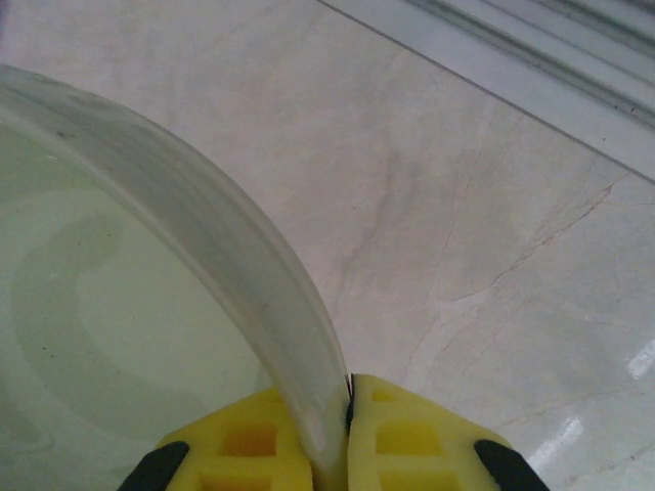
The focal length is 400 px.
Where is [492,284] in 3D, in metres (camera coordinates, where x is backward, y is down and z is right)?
(-0.234, 0.022, 0.099)

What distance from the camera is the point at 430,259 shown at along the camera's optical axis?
0.798ft

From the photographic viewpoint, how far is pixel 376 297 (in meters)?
0.26

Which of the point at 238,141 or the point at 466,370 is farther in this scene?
the point at 238,141

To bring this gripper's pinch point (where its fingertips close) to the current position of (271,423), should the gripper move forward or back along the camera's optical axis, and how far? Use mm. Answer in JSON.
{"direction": "back", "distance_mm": 23}

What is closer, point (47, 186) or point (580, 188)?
point (47, 186)

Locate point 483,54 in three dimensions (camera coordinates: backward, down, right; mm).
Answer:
(-218, -105, 88)

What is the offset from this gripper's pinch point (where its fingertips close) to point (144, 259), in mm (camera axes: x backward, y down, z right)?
(-35, -31, -58)

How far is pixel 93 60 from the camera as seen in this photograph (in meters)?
0.30

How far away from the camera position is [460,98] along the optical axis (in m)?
0.22

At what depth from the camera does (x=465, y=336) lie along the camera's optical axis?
245mm

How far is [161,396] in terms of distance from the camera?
0.14 meters

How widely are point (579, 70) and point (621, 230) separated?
88 millimetres

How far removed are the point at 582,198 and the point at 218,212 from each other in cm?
21.2

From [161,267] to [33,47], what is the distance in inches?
12.03

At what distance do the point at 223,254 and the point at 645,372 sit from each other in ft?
0.84

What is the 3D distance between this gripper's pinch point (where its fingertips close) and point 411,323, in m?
0.17

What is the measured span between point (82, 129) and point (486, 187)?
0.691ft

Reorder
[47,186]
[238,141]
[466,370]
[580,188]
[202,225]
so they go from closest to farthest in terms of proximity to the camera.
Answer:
[202,225] → [47,186] → [580,188] → [466,370] → [238,141]

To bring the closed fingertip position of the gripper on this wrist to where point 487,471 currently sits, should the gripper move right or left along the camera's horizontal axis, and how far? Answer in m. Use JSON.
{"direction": "right", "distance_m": 0.021}

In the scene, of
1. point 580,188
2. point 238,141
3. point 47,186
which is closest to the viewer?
point 47,186

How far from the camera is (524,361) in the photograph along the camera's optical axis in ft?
0.77

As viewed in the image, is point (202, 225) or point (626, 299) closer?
point (202, 225)

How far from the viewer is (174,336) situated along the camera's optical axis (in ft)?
0.44

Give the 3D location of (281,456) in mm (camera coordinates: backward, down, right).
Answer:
(-60, 32, -6)

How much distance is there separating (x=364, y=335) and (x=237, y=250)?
0.21 m

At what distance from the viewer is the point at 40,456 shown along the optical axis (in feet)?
0.46
